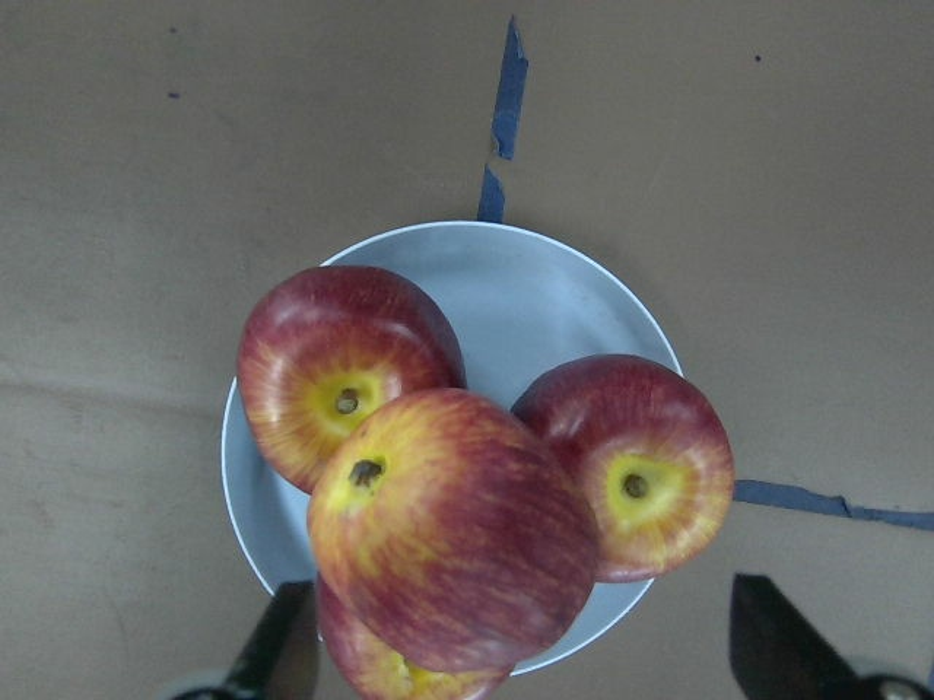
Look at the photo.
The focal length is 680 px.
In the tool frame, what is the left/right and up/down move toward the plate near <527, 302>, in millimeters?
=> 10 mm to the right; 66 mm up.
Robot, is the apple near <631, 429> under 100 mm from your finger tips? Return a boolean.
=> True
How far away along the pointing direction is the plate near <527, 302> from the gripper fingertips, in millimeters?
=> ~115 mm.
